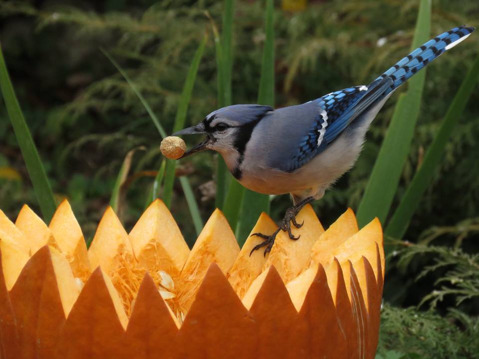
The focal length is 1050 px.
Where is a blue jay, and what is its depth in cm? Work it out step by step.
Position in the image: (308, 135)
Edge pixels: (233, 173), (472, 31)
Span in pixels = √((472 - 233)² + (173 - 31)²) = 278 px
Real span ≈ 20.5 cm
Distance from the camera = focal length · real span / span in pixels = 1050 · 20.5 / 278 = 77.4 cm
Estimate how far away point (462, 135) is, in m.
1.014
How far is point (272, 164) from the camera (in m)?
0.762
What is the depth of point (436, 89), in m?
1.063
